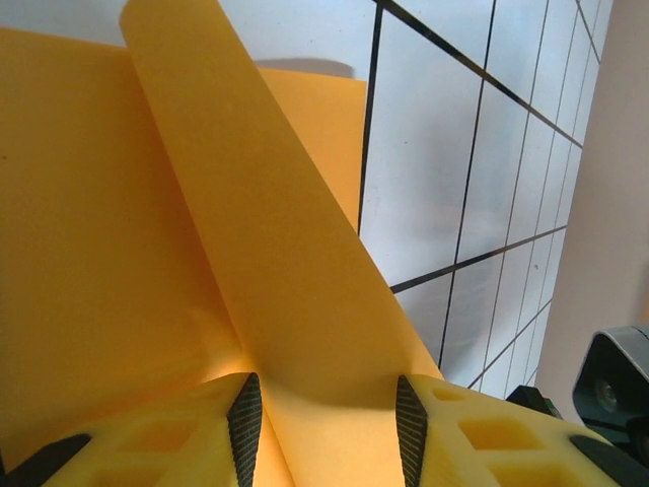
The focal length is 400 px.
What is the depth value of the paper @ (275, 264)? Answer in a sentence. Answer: The range from the camera to the paper @ (275, 264) is 8.2 centimeters.
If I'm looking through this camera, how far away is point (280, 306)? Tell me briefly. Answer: The scene depth at point (280, 306) is 8.5 centimeters.
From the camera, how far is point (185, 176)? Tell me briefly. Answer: The photo places point (185, 176) at a depth of 7.6 centimeters.
